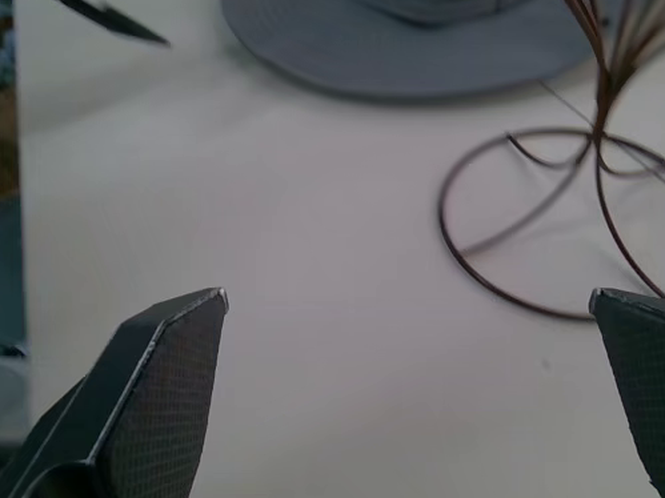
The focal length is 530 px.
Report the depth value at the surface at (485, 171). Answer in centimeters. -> 36.1 cm
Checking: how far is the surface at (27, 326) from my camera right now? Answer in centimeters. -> 32.1 cm
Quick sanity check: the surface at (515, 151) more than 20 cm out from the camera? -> Yes
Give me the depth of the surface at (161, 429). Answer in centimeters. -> 7.0 cm
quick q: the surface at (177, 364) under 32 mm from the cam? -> No
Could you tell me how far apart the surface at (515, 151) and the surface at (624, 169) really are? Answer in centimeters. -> 7.1 cm
